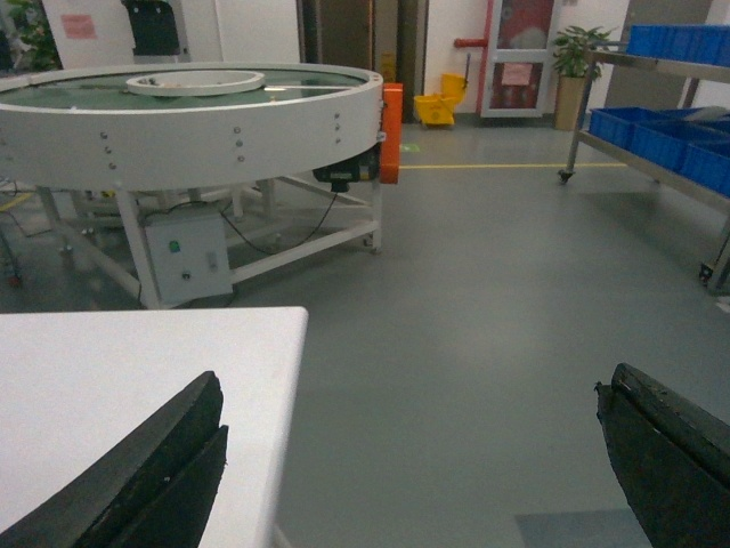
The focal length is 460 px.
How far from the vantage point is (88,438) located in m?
0.411

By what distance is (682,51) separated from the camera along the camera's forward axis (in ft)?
8.126

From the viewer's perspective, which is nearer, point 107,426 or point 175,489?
point 175,489

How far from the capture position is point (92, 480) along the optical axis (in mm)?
69

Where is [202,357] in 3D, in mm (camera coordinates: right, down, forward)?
(-189, 80, 504)

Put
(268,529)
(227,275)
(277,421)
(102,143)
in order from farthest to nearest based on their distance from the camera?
1. (227,275)
2. (102,143)
3. (277,421)
4. (268,529)

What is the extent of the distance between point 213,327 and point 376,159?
1.627 meters

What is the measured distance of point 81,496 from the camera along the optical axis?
2.60 inches

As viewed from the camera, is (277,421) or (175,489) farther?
(277,421)

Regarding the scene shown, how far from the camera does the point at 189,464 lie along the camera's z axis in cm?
8.5

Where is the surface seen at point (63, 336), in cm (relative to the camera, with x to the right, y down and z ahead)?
(-36.9, 6.1, 54.2)

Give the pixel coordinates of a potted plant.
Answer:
[570, 51]

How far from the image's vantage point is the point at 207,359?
0.502 m

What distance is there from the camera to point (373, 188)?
7.438 ft

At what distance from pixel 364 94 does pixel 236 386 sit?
61.34 inches

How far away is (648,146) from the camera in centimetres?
260.0

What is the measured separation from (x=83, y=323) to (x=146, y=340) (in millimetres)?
99

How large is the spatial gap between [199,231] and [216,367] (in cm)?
122.8
